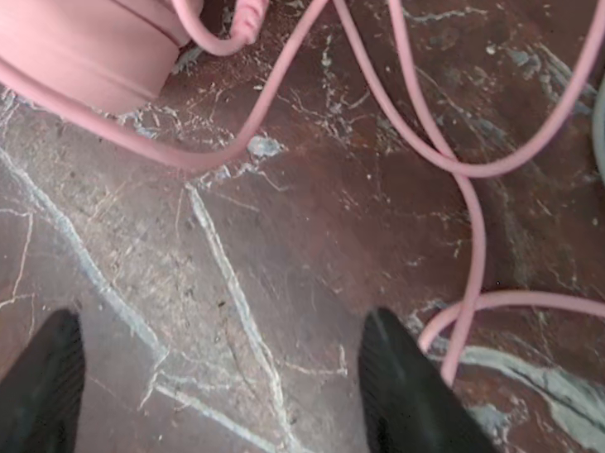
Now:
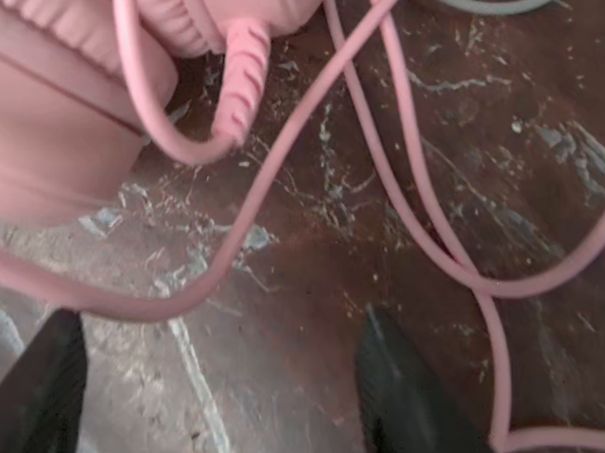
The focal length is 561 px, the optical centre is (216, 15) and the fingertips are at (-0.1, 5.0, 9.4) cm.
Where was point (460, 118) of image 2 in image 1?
[442, 43]
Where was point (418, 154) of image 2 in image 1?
[411, 74]
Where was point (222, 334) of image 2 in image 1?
[242, 225]
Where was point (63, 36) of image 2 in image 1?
out of view
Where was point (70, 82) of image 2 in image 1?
[129, 0]
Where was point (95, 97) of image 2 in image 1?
[147, 13]
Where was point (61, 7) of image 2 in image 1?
out of view
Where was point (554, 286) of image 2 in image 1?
[515, 167]
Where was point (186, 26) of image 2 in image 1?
out of view
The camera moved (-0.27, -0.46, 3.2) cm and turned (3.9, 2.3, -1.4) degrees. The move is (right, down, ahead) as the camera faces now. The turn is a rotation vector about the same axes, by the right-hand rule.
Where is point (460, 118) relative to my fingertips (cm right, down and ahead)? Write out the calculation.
In image 1: (442, 43)
Lens distortion: small
Without the rotation = (442, 43) rotated by (-3.9, -2.3, 1.4) degrees = (416, 86)
Parallax in x = 416 - 460 = -44 px
Pixels from centre = 416 - 216 = 200 px
Depth = (focal length * move right - pixels from centre * move ahead) / parallax = (561 * (-0.27) - 200 * 3.2) / (-44) = (-151.47 - 640) / (-44) = -791.47 / (-44) = 18.0 cm
Right of the camera: about 7.8 cm
Down from the camera: about 3.1 cm
Offset = (right, down, depth) - fingertips = (7.8, 3.1, 18.0) - (-0.1, 5.0, 9.4) = (7.9, -1.9, 8.6) cm
Between the fingers? no
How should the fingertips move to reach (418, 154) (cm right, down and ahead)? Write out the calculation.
In image 1: (411, 74)
Lens distortion: small
Without the rotation = (411, 74) rotated by (-3.9, -2.3, 1.4) degrees = (386, 116)
Parallax in y = 116 - 154 = -38 px
Pixels from centre = 116 - 15 = 101 px
Depth = (focal length * move down - pixels from centre * move ahead) / parallax = (561 * (-0.46) - 101 * 3.2) / (-38) = (-258.06 - 323.2) / (-38) = -581.26 / (-38) = 15.3 cm
Right of the camera: about 5.5 cm
Down from the camera: about 3.6 cm
Offset = (right, down, depth) - fingertips = (5.5, 3.6, 15.3) - (-0.1, 5.0, 9.4) = (5.6, -1.4, 5.9) cm
Between the fingers? no
